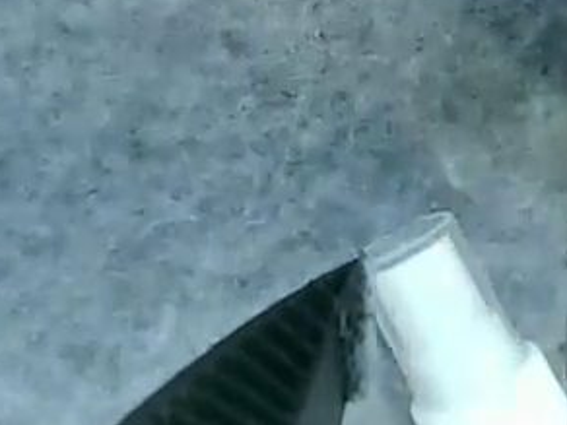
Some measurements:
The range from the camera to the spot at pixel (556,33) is 13 centimetres.
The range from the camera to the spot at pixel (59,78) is 14 centimetres.
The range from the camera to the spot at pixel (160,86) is 14 centimetres.
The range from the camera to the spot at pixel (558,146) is 13 centimetres.
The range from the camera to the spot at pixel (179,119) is 14 centimetres.
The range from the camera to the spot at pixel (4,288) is 14 centimetres.
